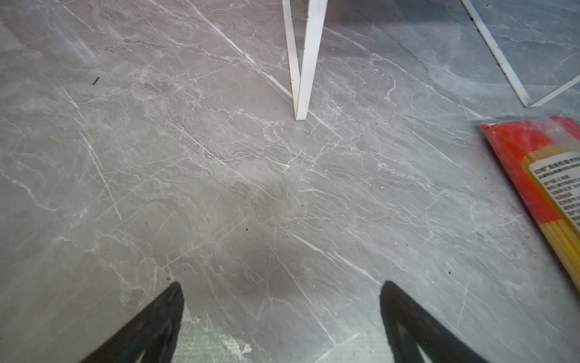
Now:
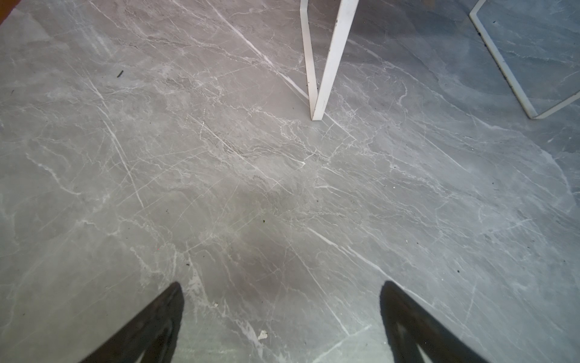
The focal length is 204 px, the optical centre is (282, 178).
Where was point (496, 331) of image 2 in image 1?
[488, 334]
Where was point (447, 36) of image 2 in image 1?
[437, 23]
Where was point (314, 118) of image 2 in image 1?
[298, 118]
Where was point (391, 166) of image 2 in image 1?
[379, 165]
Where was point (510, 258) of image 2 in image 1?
[503, 257]
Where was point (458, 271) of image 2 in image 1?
[449, 273]
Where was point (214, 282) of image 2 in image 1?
[195, 296]
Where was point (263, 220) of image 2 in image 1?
[246, 229]
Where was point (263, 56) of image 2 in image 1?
[244, 54]
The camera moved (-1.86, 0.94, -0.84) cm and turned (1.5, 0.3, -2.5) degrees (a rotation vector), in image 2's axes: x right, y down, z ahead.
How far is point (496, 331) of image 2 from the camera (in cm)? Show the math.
Match in image 1: (488, 334)
Lens distortion: small, but non-square pixels can throw off triangulation
Depth by eye ≈ 17.4 cm
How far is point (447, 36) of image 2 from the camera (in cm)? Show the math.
Match in image 1: (437, 23)
Lens distortion: small, but non-square pixels can throw off triangulation
Depth by eye ≈ 31.7 cm
